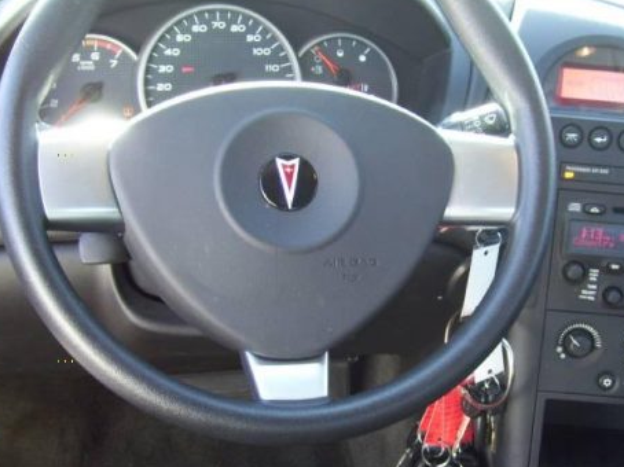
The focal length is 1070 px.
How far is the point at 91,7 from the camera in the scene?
1.07m

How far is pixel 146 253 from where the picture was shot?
1.08 metres

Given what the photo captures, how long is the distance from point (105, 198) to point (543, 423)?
2.84 feet

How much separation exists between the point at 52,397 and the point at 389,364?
2.18 ft

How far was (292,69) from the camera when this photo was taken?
1551 mm

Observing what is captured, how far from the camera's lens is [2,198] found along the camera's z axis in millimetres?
1028

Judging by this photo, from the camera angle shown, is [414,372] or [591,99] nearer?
[414,372]

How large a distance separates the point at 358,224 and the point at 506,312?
176 mm

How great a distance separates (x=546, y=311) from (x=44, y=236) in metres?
0.83

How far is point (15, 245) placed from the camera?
102cm

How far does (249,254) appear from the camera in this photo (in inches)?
42.4

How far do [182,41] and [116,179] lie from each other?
491 mm

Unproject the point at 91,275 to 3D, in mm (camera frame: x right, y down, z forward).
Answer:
(-309, 59, 1506)

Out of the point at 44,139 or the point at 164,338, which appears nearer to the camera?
the point at 44,139

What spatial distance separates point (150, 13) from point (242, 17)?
131mm

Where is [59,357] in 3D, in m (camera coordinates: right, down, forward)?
(-0.39, 0.19, 1.66)

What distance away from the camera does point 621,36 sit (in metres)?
1.60

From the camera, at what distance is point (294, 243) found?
1.08 m

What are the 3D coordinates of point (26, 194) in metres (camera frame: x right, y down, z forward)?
(-0.27, -0.04, 1.03)

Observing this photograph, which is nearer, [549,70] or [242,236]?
[242,236]

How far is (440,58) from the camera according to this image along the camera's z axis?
1590 millimetres
